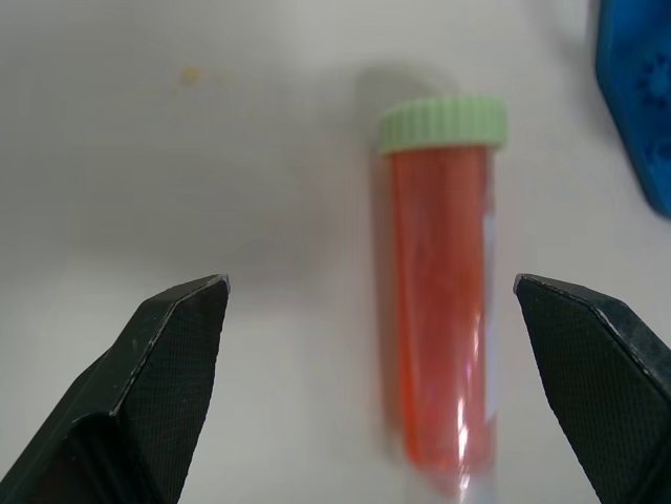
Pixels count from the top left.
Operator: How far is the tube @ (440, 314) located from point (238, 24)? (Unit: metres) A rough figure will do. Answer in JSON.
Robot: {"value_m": 0.11}
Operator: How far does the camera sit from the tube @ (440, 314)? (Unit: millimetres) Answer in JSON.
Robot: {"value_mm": 118}
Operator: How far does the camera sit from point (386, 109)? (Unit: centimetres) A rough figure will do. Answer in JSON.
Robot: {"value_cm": 13}
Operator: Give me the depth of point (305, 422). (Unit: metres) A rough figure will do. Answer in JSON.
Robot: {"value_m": 0.13}
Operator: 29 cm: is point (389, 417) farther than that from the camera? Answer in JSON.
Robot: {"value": false}
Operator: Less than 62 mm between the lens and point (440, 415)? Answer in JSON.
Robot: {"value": false}
